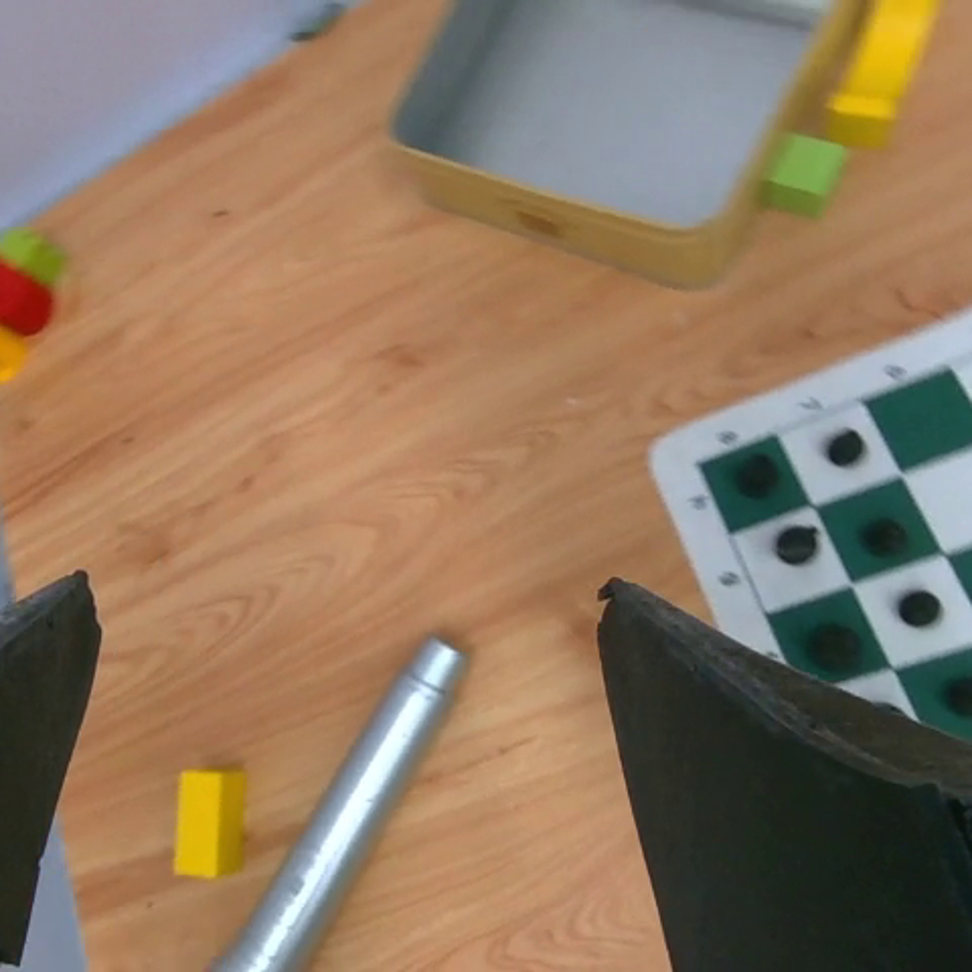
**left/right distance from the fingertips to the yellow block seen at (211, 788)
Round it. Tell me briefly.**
About 7 cm to the left, I think.

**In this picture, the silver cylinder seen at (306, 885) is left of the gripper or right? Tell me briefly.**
I'm going with left.

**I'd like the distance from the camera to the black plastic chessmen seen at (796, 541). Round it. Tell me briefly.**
About 38 cm from the camera.

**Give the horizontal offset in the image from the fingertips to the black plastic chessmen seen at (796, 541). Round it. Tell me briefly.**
Approximately 19 cm to the right.

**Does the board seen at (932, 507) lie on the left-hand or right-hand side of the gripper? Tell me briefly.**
Hmm, right.

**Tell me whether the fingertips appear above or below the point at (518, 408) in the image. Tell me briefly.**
The fingertips appear below the point at (518, 408) in the image.

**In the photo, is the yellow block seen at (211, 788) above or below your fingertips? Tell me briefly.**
In the photo, the yellow block seen at (211, 788) is below the fingertips.

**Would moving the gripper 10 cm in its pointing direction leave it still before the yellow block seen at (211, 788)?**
No.

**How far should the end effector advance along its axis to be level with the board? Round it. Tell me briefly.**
About 15 cm along the axis.

